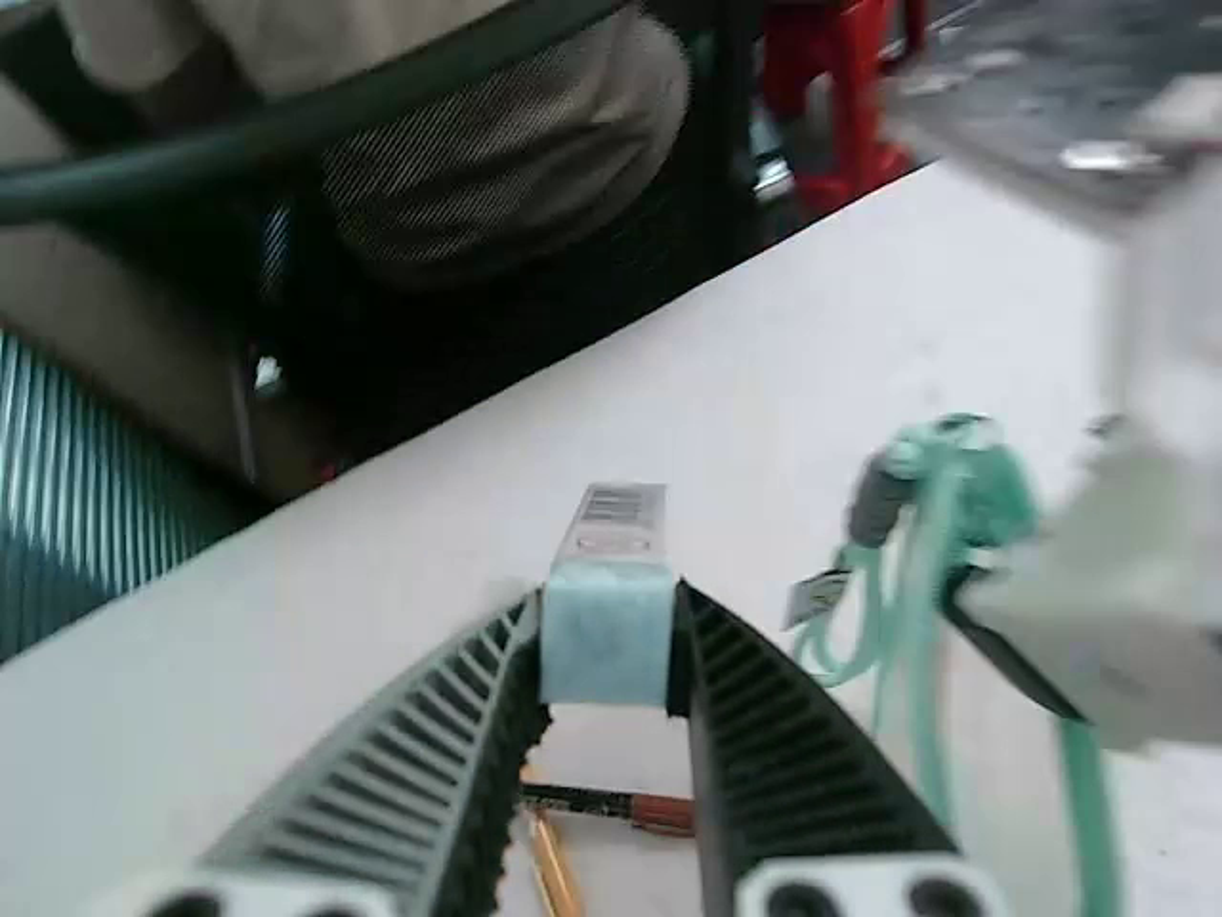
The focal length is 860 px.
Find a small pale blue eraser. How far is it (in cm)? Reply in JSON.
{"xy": [608, 640], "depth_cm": 12.0}
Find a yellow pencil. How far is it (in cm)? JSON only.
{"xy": [550, 870], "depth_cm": 39.6}
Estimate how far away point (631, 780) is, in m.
0.408
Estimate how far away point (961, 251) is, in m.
0.501
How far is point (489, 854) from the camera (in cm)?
9.3
